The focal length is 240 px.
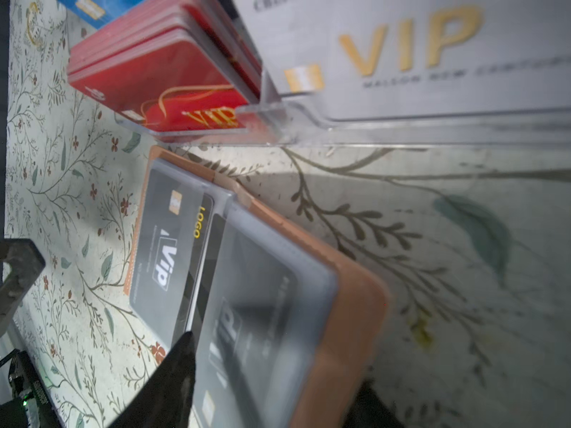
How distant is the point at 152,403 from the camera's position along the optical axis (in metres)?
0.058

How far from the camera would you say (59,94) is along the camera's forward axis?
237mm

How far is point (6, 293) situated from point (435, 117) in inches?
7.53

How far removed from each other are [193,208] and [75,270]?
212mm

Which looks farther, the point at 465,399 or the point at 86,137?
the point at 86,137

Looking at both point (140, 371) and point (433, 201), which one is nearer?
point (433, 201)

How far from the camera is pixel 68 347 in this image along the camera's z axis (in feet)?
0.786

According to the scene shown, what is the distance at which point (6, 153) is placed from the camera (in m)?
0.397

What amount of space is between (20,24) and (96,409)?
50.1 cm

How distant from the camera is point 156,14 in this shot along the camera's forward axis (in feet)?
0.208

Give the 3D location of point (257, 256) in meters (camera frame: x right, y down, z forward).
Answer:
(-0.011, 0.015, 0.089)

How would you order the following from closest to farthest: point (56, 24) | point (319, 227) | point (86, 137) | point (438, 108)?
point (438, 108) → point (319, 227) → point (86, 137) → point (56, 24)

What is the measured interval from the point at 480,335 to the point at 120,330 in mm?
226

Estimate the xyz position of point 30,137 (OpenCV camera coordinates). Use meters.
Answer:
(-0.361, -0.101, 0.295)

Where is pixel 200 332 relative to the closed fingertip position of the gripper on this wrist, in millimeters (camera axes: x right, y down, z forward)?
(-27, 3, 14)

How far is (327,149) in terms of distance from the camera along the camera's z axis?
0.323ft

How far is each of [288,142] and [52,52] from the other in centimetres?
34.1

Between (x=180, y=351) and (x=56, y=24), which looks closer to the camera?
(x=180, y=351)

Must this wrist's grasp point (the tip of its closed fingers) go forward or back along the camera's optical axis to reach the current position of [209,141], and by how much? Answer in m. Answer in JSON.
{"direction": "forward", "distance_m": 0.031}

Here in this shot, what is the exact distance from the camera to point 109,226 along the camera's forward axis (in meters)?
0.188

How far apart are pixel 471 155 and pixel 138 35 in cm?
10.7

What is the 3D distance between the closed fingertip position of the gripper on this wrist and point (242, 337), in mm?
8

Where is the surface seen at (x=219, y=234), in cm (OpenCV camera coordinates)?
(-3.0, 0.9, 10.6)

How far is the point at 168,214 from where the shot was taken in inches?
4.96

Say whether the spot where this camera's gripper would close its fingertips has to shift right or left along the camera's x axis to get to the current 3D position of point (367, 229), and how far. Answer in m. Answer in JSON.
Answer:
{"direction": "right", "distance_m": 0.042}

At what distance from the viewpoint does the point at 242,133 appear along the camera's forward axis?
0.347 ft

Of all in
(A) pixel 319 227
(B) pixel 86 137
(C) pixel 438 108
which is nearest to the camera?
(C) pixel 438 108
